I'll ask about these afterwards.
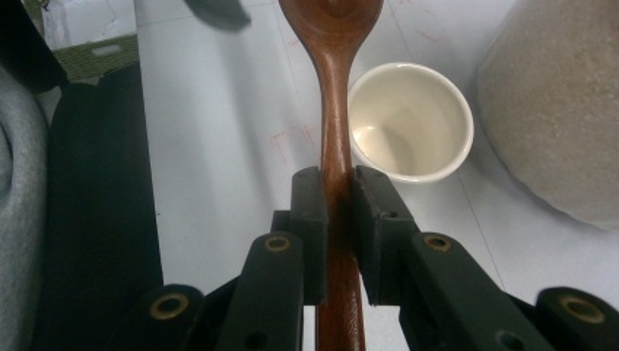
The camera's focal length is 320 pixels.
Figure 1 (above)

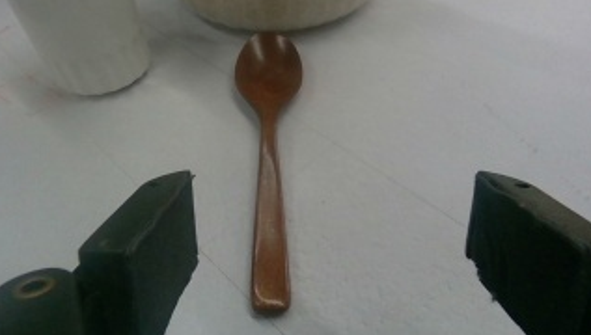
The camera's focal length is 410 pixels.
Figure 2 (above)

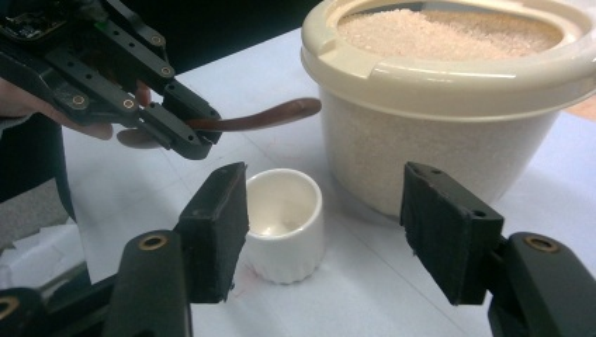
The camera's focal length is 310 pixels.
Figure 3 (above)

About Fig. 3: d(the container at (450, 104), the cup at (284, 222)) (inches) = 6.5
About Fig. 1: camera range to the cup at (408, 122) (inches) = 7.7
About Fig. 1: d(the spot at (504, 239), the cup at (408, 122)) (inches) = 3.9
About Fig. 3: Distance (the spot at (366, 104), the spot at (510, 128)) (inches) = 3.3
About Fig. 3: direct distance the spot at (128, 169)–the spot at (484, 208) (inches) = 14.7
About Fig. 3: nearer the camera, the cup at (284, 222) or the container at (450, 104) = container
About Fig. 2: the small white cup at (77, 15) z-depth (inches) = 8.3
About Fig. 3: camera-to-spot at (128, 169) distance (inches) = 14.0
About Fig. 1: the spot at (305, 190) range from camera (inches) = 3.4
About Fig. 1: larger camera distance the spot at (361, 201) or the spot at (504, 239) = spot at (504, 239)
